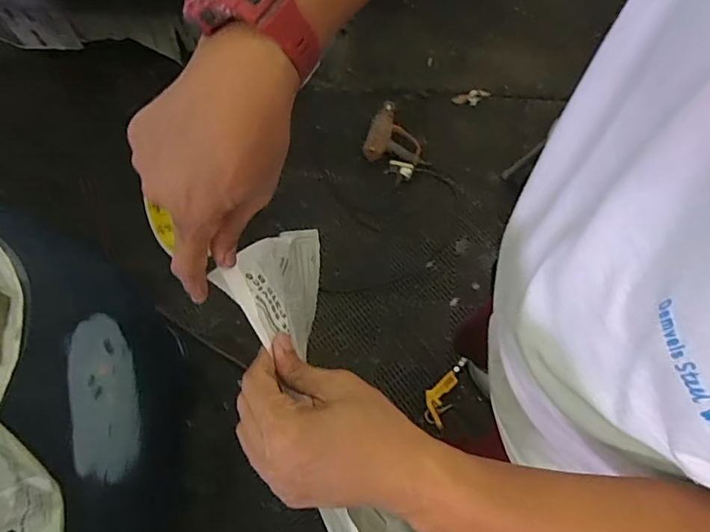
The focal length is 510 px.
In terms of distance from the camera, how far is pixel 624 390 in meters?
0.320

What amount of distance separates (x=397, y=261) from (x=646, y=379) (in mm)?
1276

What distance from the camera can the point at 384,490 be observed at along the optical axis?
31.9 cm

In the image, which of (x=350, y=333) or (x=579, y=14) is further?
(x=579, y=14)

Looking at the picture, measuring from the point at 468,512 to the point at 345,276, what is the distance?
126.4cm

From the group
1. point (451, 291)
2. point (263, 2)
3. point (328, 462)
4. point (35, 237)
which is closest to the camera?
point (263, 2)

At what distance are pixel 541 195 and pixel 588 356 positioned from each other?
5.00 inches

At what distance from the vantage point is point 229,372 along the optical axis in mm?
1431

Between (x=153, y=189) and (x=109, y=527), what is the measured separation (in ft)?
3.867

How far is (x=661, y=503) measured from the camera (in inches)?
11.84

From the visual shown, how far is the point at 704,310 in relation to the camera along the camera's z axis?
0.228 metres

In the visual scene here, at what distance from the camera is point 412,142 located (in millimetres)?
1727

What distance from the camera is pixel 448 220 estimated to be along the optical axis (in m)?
1.613

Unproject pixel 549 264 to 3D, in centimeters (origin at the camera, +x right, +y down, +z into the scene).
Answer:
(14.2, -0.1, 36.9)

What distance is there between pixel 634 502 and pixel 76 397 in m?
0.693

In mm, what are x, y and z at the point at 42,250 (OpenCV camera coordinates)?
(-481, -24, 781)

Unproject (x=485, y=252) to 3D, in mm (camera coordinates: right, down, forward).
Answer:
(399, -40, 1554)

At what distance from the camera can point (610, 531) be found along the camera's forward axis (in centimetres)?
29.1

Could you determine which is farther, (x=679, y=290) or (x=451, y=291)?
(x=451, y=291)

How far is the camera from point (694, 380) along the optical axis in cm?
24.3

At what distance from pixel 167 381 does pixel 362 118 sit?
1127 millimetres

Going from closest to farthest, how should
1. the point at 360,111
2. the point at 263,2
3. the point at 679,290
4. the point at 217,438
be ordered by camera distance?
1. the point at 679,290
2. the point at 263,2
3. the point at 217,438
4. the point at 360,111

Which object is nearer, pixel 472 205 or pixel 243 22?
pixel 243 22
